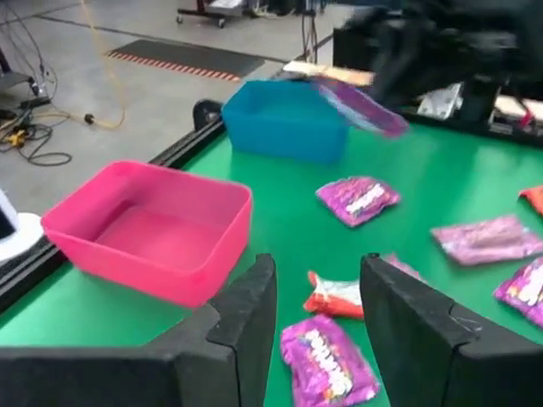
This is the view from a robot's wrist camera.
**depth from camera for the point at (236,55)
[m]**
3.26

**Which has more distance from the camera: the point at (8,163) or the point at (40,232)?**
point at (8,163)

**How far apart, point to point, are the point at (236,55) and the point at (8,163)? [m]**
1.96

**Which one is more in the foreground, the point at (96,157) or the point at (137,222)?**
point at (137,222)

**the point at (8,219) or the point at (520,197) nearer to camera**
point at (520,197)

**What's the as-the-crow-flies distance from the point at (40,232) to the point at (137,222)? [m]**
1.47

